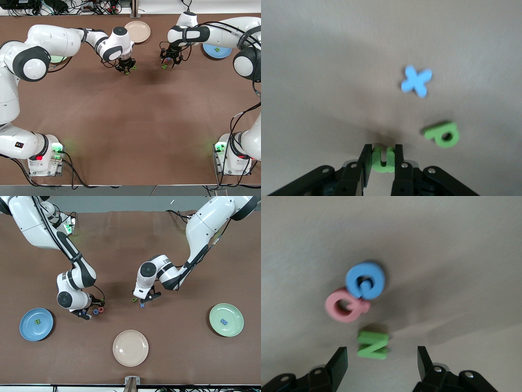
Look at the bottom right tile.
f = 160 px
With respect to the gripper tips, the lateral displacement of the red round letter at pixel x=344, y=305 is 1.4in to the left.
